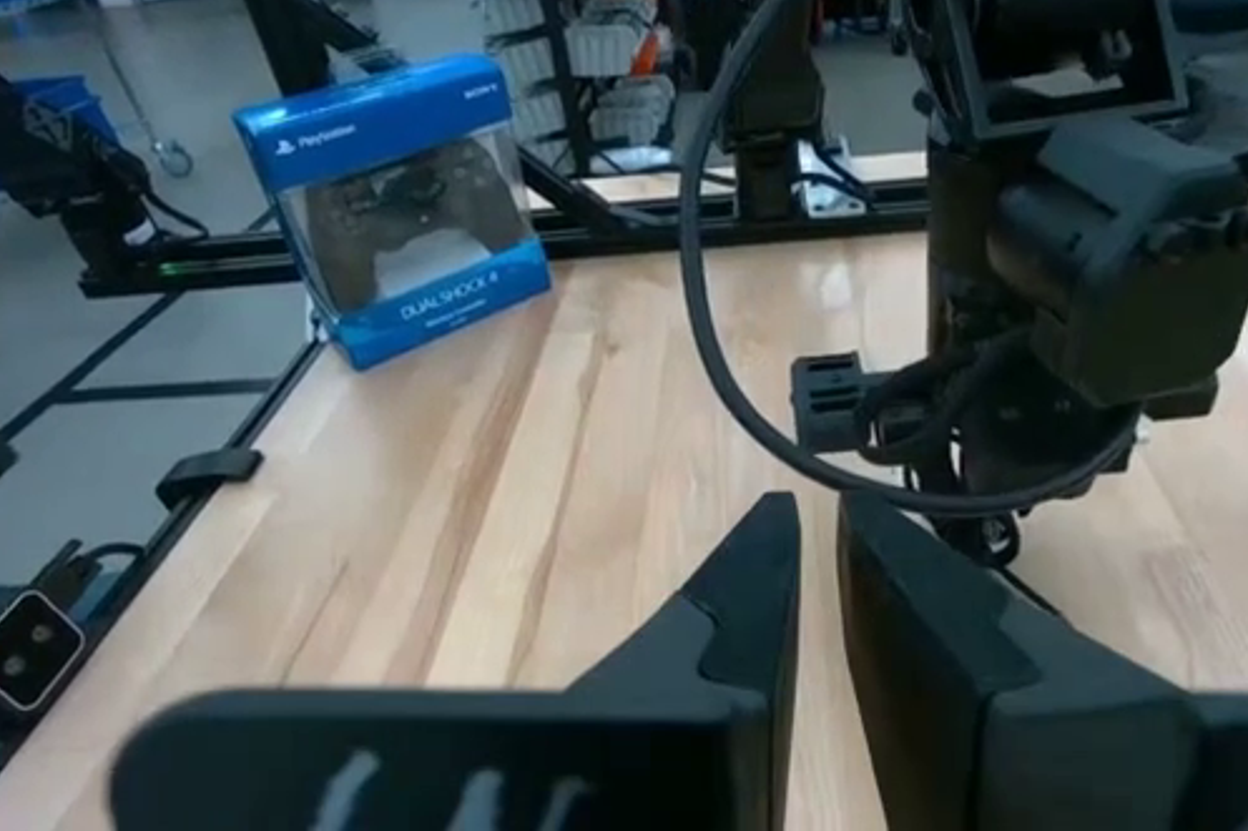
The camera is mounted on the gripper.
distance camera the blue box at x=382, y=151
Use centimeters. The blue box at x=382, y=151 sits about 54.1 centimeters away.
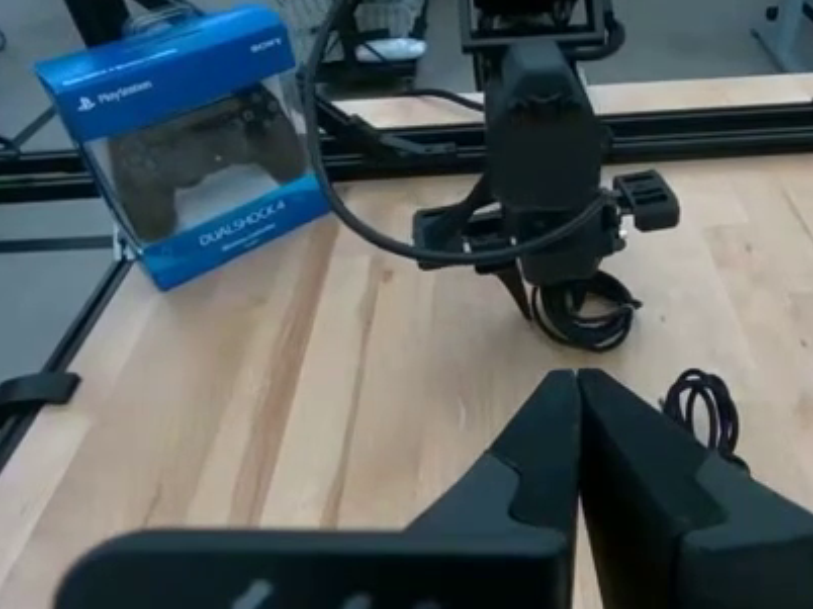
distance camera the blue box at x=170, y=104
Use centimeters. The blue box at x=170, y=104 sits about 47.7 centimeters away.
